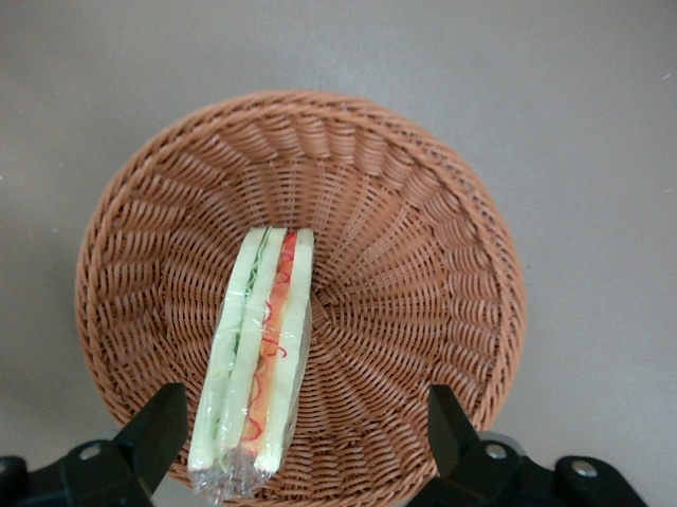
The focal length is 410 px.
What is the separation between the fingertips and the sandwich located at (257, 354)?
It measures 76 millimeters.
